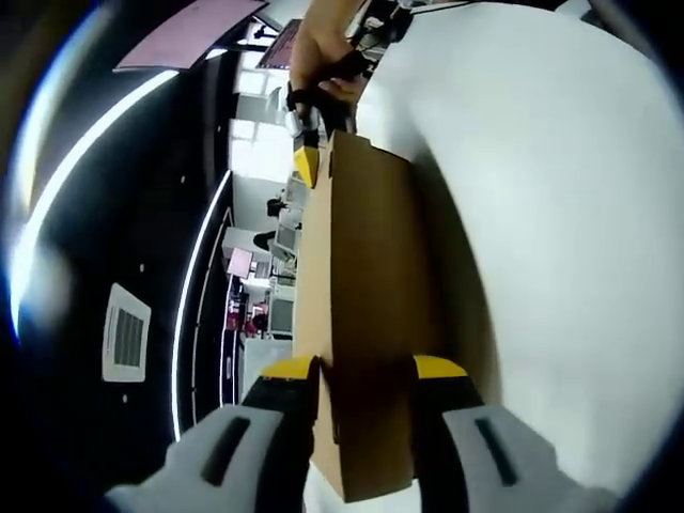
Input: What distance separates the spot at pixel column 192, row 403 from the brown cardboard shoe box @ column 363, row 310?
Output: roughly 5721 mm
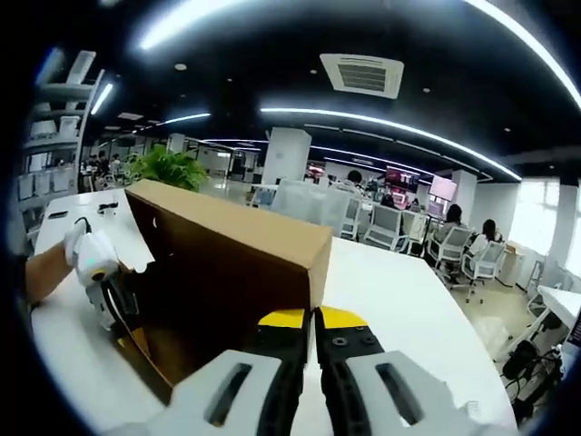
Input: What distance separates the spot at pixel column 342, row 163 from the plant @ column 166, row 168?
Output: roughly 4512 mm
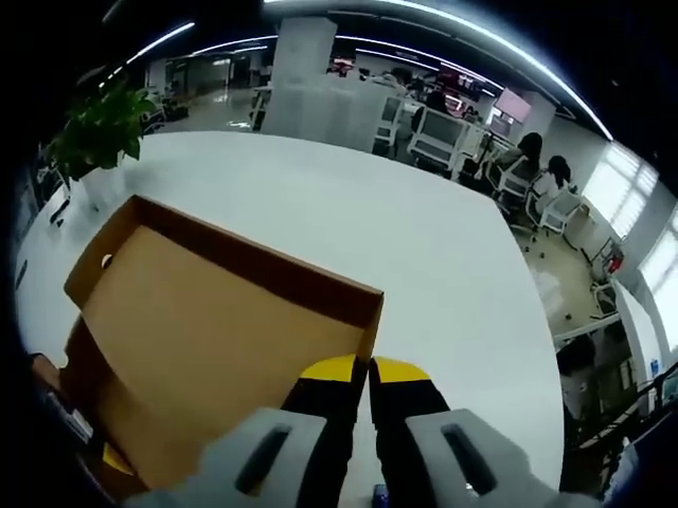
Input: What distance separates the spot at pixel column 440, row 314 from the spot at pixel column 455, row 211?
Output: roughly 336 mm
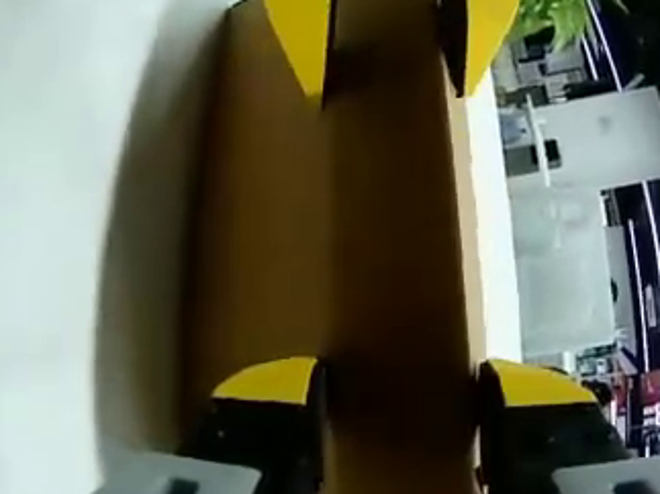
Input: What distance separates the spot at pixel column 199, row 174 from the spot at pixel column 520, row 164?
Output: roughly 4073 mm
